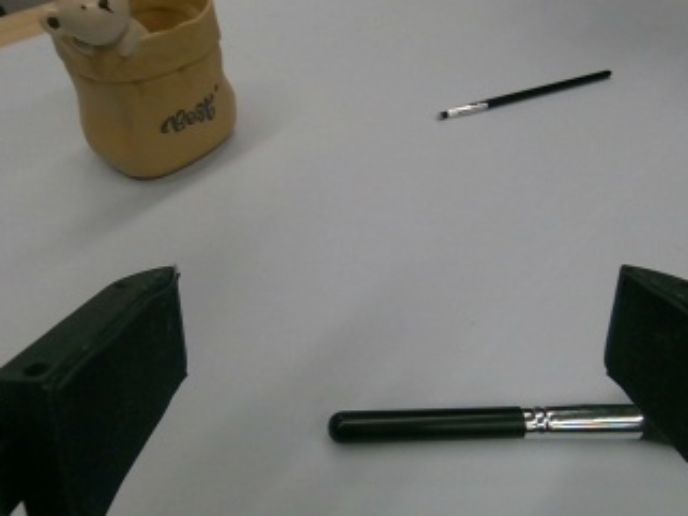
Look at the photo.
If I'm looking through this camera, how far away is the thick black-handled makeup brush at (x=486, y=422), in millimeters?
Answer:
179 mm
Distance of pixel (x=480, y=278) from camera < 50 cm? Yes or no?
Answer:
yes
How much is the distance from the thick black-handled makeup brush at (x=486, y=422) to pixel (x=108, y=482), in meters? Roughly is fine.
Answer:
0.15 m
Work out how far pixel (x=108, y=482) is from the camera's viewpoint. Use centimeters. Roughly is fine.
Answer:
7 cm
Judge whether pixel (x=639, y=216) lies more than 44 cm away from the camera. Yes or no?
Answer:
no
